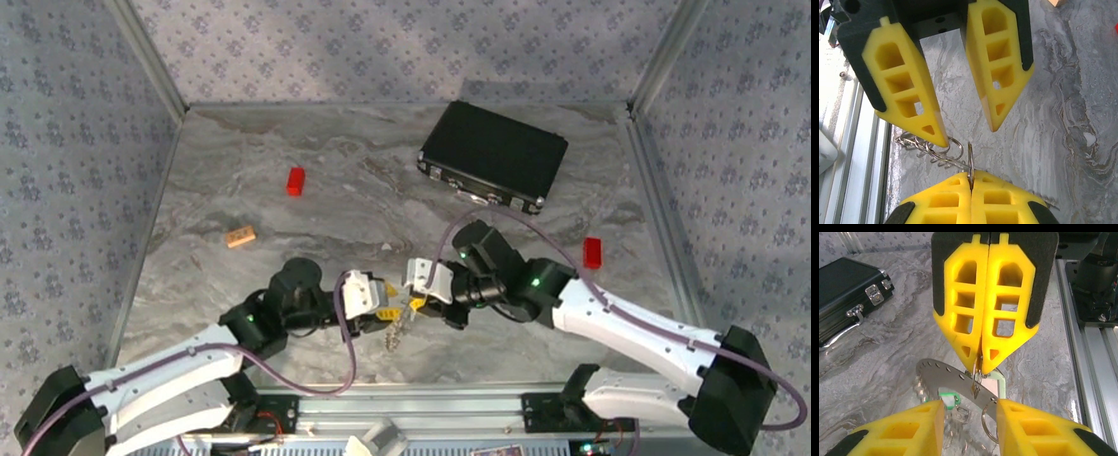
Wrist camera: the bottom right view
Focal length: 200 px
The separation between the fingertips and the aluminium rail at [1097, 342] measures 11 inches.
